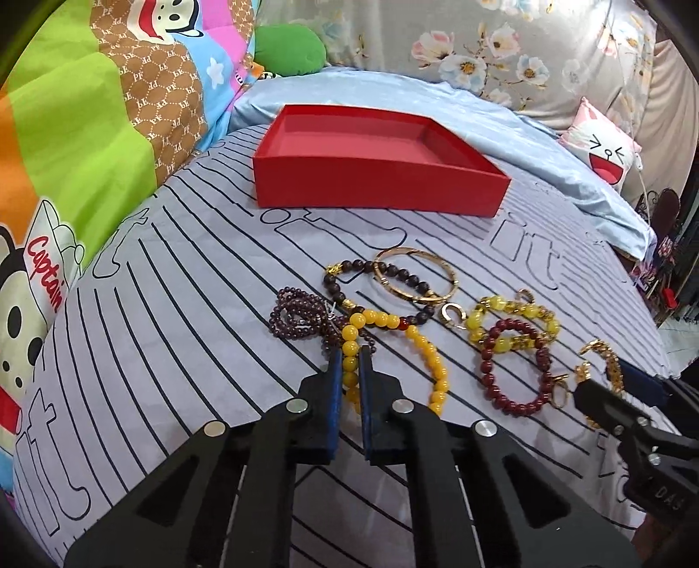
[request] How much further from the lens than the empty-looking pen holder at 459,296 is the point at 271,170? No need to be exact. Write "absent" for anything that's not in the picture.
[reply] absent
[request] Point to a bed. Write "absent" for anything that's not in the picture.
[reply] 175,306
